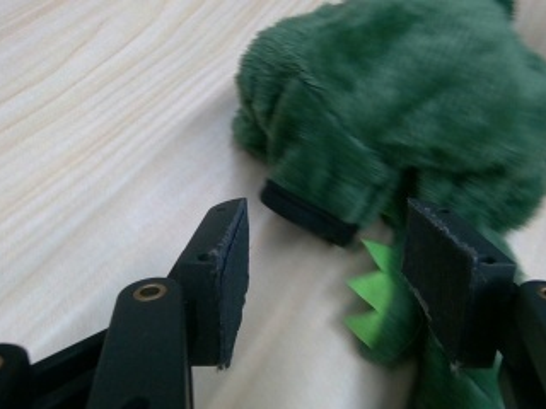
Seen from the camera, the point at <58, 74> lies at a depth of 0.21 m.
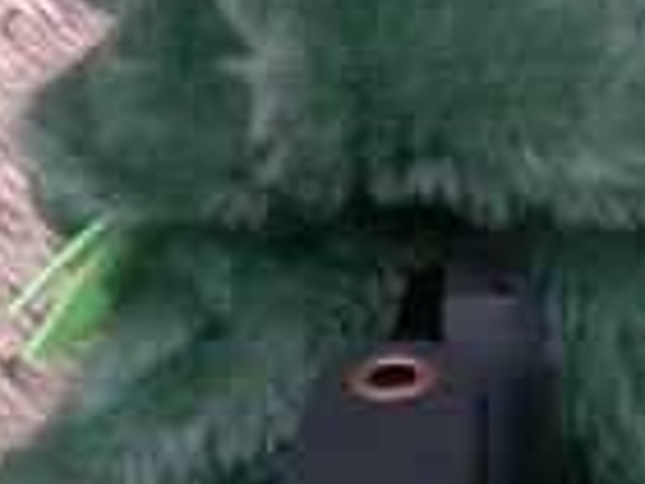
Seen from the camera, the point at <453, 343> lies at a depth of 0.08 m.
